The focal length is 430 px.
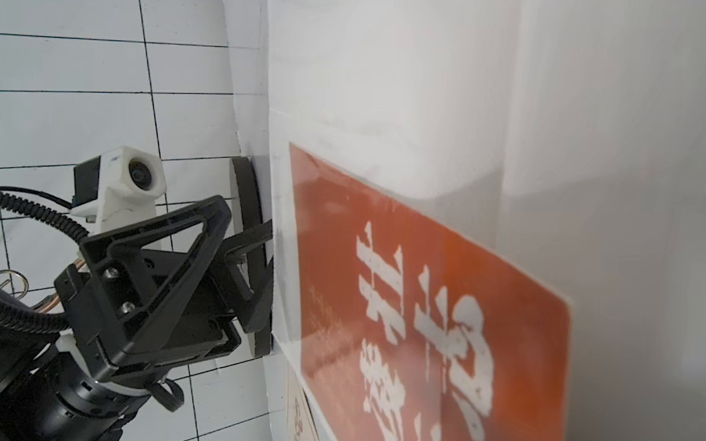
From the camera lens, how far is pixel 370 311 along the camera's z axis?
0.119 metres

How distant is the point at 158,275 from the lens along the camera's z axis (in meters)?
0.266

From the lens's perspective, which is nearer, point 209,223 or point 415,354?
point 415,354

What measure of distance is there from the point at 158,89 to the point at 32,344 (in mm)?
406

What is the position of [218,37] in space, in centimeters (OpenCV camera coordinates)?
(-18.0, -23.7, 64.0)

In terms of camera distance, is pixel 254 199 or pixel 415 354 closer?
pixel 415 354

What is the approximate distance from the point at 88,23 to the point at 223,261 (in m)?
0.446

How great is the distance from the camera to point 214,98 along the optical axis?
2.101 ft

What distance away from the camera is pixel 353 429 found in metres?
0.136

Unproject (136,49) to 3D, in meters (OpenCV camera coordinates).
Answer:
(-0.273, -0.206, 0.613)

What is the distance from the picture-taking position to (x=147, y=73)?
617 millimetres

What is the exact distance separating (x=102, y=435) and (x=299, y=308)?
0.714 feet

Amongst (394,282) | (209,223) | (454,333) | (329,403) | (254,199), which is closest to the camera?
(454,333)

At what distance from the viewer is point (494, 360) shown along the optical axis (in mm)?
74

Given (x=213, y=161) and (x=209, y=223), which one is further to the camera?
(x=213, y=161)

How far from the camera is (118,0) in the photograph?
0.605 metres

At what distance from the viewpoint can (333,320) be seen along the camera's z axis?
0.149m

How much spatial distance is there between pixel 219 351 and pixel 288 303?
0.385ft

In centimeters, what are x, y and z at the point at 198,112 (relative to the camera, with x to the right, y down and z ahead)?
(-20.5, -13.8, 63.6)

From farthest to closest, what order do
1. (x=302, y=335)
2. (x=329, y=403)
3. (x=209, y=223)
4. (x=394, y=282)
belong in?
(x=209, y=223) → (x=302, y=335) → (x=329, y=403) → (x=394, y=282)

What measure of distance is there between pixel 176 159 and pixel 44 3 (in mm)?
216

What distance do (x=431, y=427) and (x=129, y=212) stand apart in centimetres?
28.5

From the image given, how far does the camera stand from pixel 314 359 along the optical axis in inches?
6.88
